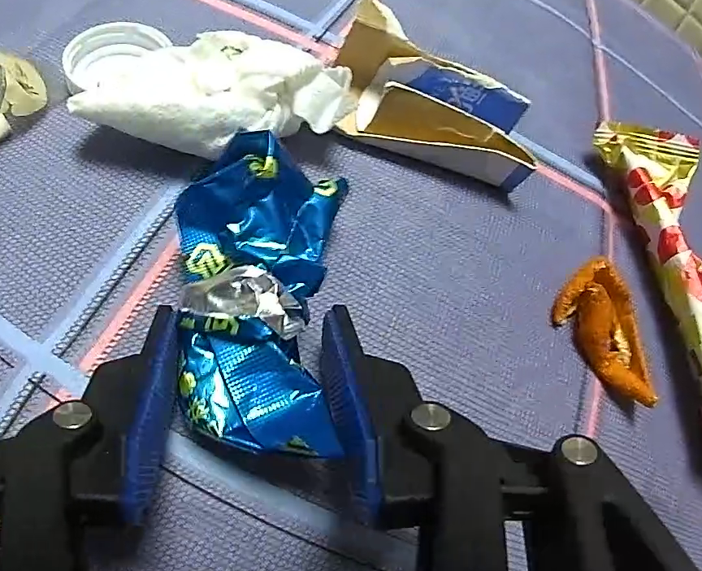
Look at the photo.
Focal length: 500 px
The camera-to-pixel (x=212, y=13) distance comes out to 185 millimetres.
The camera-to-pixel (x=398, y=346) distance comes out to 146 millimetres.
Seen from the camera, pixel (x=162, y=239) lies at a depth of 135 millimetres.
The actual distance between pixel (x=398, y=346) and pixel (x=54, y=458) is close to 101 millimetres.
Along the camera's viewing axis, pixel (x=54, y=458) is 64 millimetres out.
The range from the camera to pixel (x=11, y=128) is 131 millimetres.
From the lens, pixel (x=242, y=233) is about 116 millimetres away.
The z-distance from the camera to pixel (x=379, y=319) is 148 millimetres.
